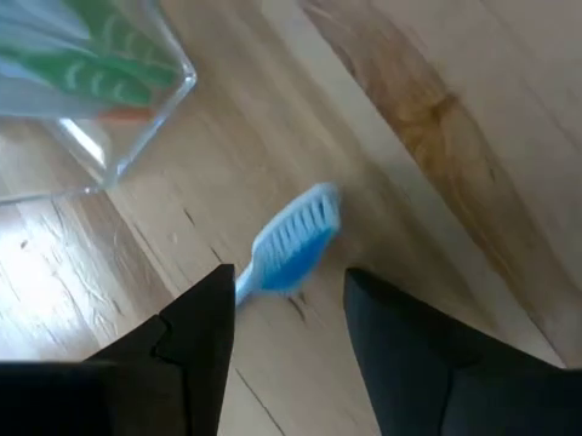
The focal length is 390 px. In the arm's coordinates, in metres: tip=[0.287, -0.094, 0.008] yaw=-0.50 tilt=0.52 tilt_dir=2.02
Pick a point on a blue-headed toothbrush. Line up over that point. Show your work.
Blue-headed toothbrush: pixel (289, 242)
Where the gripper would land: (292, 289)
Offset right in the image: about 0.001 m
Offset up in the image: about 0.014 m
Image right, in the arm's axes = (cos(yaw), sin(yaw)) = (cos(-0.50), sin(-0.50)) = (0.878, -0.479)
Image up, in the arm's axes = (-sin(yaw), cos(yaw)) = (0.479, 0.878)
Move = offset right * image right + offset up * image up = 0.001 * (0.878, -0.479) + 0.014 * (0.479, 0.878) = (0.008, 0.012) m
Target = tip + move = (0.287, -0.094) + (0.008, 0.012) = (0.295, -0.082) m
Distance to move = sqrt(0.008^2 + 0.012^2) = 0.014 m
Lined up before the move (within 0.02 m)? 0.014 < 0.02, so yes
